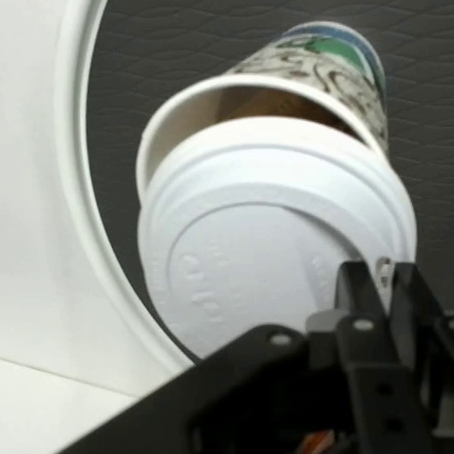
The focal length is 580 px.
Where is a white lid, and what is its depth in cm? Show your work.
Pixel: (276, 202)
Edges: (141, 258), (404, 188)
Apparent size = sqrt((404 - 141)^2 + (258 - 188)^2) = 272 px
True size: about 8.3 cm
Depth = focal length * true size / apparent size = 580 * 8.3 / 272 = 17.7 cm
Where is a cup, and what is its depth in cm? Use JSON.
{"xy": [310, 78], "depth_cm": 19.2}
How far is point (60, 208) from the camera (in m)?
0.385
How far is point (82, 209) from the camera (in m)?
0.348
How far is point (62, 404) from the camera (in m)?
0.477
